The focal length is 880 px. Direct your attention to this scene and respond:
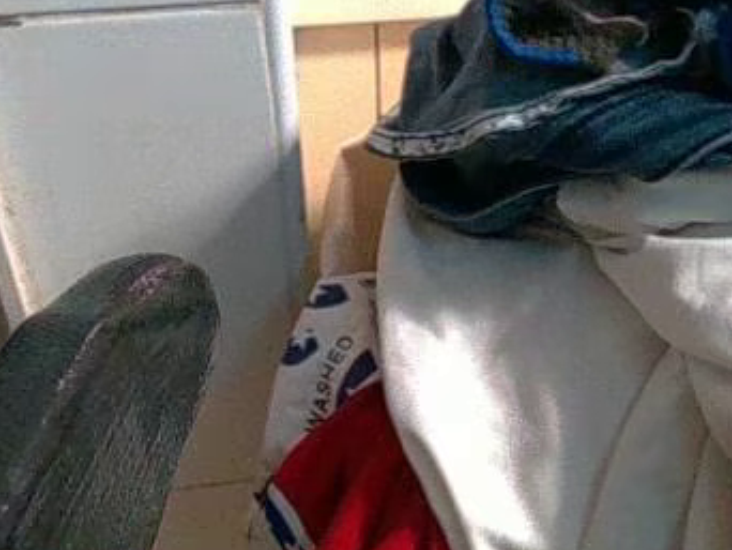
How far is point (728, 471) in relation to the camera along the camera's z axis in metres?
0.23

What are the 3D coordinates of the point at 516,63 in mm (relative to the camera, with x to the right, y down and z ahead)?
(50, -69, 278)

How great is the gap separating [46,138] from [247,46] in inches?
3.69

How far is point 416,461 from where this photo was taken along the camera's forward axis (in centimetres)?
28.5

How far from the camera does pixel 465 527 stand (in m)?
0.27

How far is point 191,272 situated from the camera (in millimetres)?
99

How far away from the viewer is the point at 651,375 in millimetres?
258

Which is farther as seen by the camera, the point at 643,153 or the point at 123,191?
the point at 123,191

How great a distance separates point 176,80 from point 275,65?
41 mm

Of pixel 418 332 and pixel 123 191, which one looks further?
pixel 123 191

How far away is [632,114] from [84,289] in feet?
0.72

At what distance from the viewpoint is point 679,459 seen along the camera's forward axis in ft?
0.80

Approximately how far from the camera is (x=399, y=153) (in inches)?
12.79

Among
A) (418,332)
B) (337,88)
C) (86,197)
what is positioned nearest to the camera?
(418,332)

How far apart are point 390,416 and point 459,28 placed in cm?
13.9

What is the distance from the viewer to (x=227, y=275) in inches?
16.62

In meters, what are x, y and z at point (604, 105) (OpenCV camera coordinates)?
(0.076, -0.053, 0.269)

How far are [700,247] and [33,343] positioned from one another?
0.753 feet

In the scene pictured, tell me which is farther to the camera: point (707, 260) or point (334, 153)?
point (334, 153)

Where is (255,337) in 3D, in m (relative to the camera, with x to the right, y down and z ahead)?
(-0.054, 0.031, 0.441)

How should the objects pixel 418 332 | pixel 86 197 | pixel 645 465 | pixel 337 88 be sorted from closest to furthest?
pixel 645 465 → pixel 418 332 → pixel 86 197 → pixel 337 88

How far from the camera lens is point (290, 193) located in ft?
1.33

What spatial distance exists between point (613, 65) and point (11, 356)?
0.794ft
